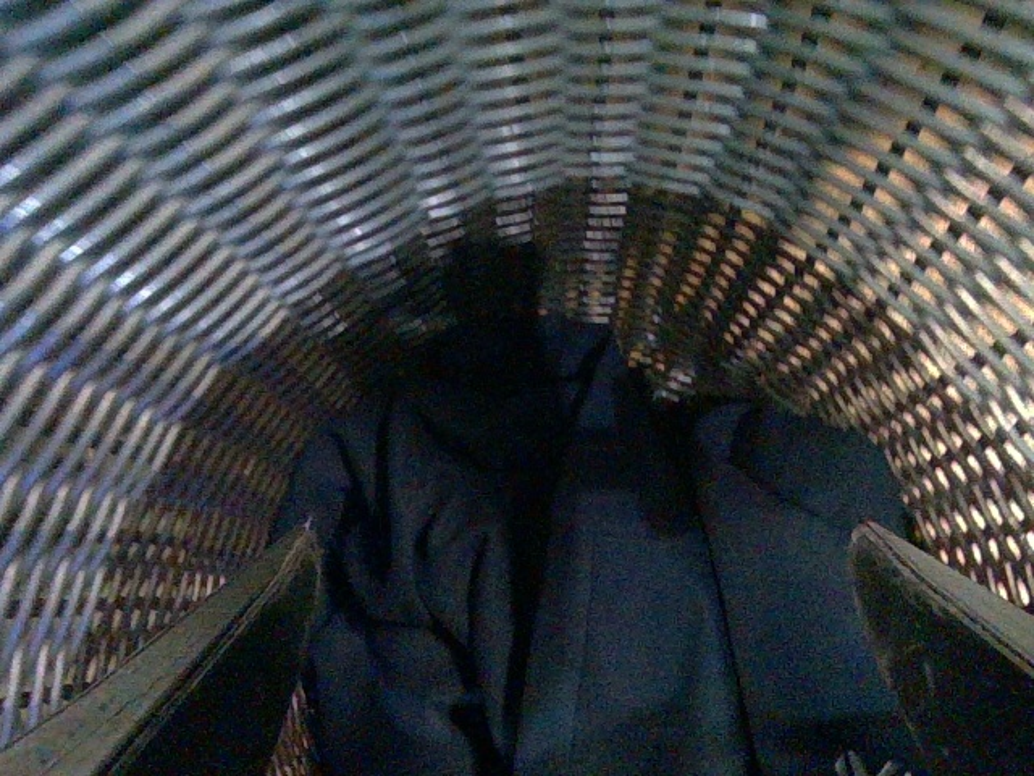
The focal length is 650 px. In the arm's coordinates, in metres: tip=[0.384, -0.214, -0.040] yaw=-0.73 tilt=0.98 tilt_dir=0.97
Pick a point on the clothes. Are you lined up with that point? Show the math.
Clothes: at (645, 649)
Spot straight below the gripper: (612, 640)
Gap right in the picture ≈ 0.013 m
Gap up in the picture ≈ -0.004 m
Picture right, in the arm's axes = (cos(yaw), sin(yaw)) = (cos(-0.73), sin(-0.73)) = (0.745, -0.667)
Picture up, in the arm's axes = (-sin(yaw), cos(yaw)) = (0.667, 0.745)
Move = gap right × picture right + gap up × picture up = 0.013 × (0.745, -0.667) + (-0.004) × (0.667, 0.745) = (0.007, -0.012) m
New position = tip + move = (0.384, -0.214) + (0.007, -0.012) = (0.391, -0.226) m
Distance to move = √(0.007² + (-0.012)²) = 0.014 m
Lined up (within 0.02 m)? 0.014 < 0.02, so yes
